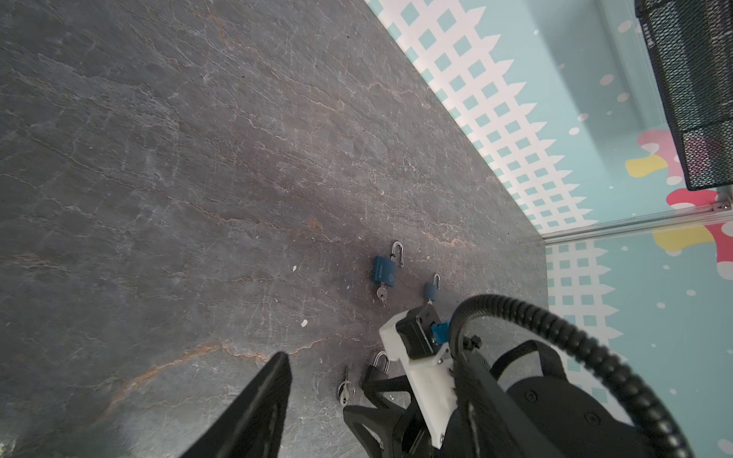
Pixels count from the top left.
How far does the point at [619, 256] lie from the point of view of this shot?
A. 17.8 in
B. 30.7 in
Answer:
B
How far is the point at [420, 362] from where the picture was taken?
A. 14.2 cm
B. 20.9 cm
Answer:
B
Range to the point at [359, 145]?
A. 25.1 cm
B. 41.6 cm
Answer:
B
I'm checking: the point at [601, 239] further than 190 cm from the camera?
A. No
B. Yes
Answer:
A
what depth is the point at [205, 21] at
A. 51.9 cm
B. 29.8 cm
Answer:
B
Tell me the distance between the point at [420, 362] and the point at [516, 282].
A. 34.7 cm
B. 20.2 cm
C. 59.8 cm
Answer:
C
